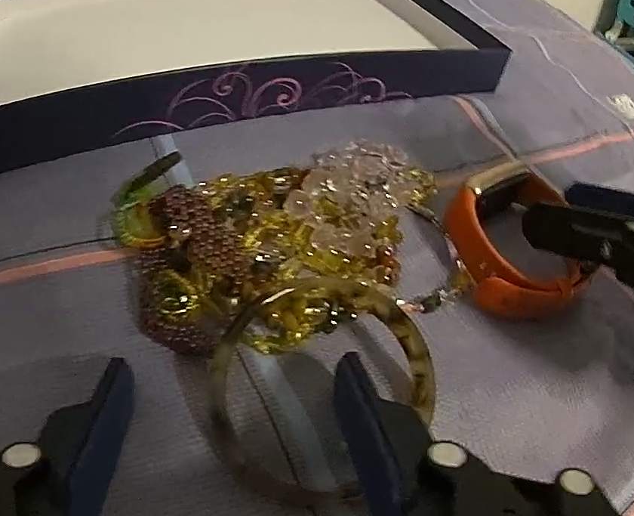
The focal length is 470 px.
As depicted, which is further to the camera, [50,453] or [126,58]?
[126,58]

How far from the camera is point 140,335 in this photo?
0.128 metres

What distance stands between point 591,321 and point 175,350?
6.33 inches

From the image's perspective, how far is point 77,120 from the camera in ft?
0.521

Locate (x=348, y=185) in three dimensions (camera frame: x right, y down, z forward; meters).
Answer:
(0.011, -0.025, 0.161)

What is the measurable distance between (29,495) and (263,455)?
0.065 m

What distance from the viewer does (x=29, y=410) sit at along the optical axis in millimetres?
105

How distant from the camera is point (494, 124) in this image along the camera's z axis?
0.796 ft

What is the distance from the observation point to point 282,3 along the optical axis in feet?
0.970

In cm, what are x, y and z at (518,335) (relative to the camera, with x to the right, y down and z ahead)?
(7.5, 2.8, 15.6)

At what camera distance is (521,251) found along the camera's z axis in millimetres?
183

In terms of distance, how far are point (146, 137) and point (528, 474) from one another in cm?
19.3

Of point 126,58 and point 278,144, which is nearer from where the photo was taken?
point 278,144

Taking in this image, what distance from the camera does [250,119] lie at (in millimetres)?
202

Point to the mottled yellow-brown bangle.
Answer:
(328,389)

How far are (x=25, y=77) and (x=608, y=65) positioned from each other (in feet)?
1.689

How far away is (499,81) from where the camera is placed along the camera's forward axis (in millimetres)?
263

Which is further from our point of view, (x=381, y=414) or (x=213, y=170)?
(x=213, y=170)
